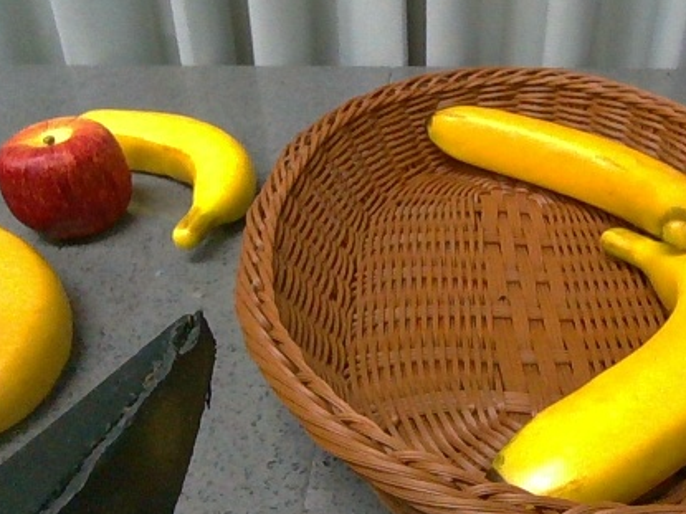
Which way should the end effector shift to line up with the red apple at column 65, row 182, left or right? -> Left.
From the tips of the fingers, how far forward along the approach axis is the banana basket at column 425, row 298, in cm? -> 18cm.
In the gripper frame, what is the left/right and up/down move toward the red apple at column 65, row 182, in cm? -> 20cm left, then 11cm down.
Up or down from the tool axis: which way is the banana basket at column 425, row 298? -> Down.
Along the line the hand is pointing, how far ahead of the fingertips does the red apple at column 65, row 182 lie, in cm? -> 24cm.
